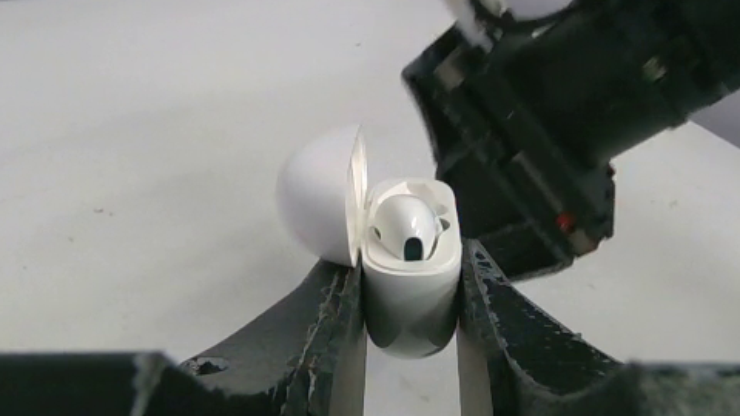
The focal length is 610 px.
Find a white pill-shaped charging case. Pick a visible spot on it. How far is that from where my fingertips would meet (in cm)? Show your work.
Where the fingertips would meet: pixel (414, 253), depth: about 14.9 cm
White pill-shaped charging case: pixel (398, 228), depth: about 12.1 cm
Forward = object depth - fingertip depth = 12.1 - 14.9 = -2.8 cm
Right of the fingertips: about -0.3 cm
Down from the fingertips: about -0.8 cm
Total distance = sqrt(forward^2 + right^2 + down^2) = sqrt((-2.8)^2 + (-0.3)^2 + (-0.8)^2) = 2.9 cm
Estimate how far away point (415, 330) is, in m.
0.121
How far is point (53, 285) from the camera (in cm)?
32.5
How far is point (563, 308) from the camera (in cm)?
41.5
